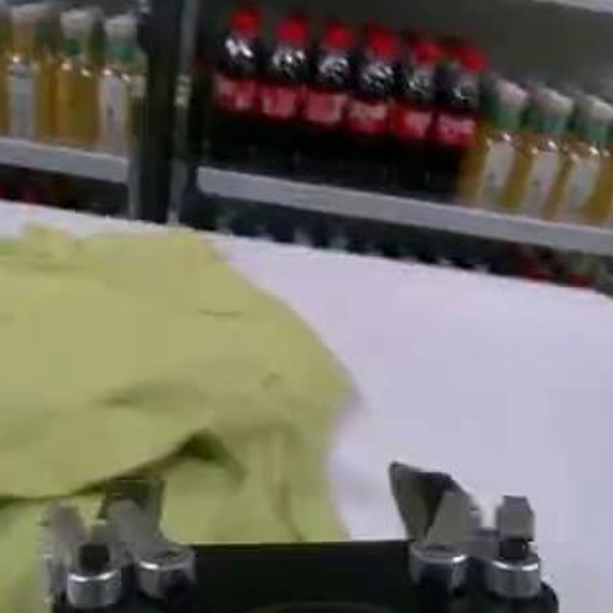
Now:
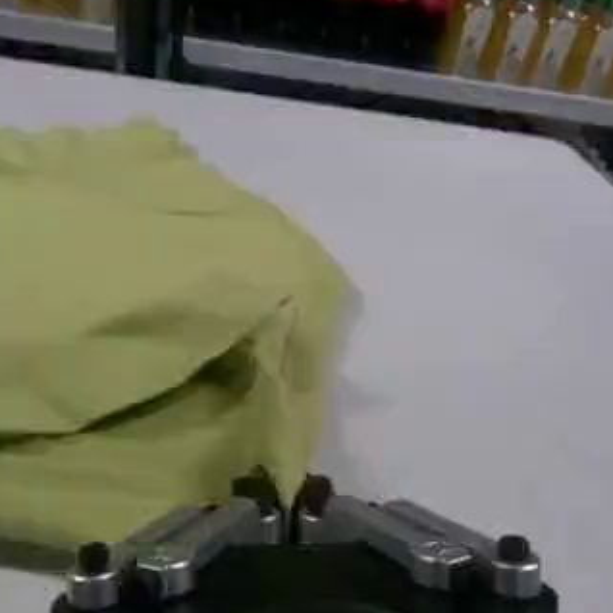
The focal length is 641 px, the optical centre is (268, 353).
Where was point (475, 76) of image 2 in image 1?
[497, 209]
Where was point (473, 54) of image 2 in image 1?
[495, 188]
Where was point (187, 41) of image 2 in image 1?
[203, 171]
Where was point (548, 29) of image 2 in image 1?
[571, 166]
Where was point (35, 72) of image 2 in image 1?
[31, 216]
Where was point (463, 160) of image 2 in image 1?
[504, 321]
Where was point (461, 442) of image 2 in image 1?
out of view
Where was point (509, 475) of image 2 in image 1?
out of view
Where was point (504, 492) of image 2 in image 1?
out of view
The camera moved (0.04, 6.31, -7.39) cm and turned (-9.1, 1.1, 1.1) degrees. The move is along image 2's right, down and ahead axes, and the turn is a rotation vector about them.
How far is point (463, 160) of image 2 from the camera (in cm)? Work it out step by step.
Match in image 1: (504, 321)
Lens distortion: small
With the camera's turn undone = (504, 321) rotated by (9.1, -1.1, -1.1) degrees = (493, 213)
Shift in y = 213 - 160 = 53 px
Pixels from centre = 213 - 353 = -140 px
Depth = (focal length * move down - pixels from centre * move ahead) / shift = (641 * 6.31 - (-140) * (-7.39)) / 53 = (4044.71 - 1034.6) / 53 = 3010.11 / 53 = 56.8 cm
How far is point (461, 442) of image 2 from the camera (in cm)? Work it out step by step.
Match in image 1: out of view, so can't triangulate
Depth by eye ≈ 27.4 cm
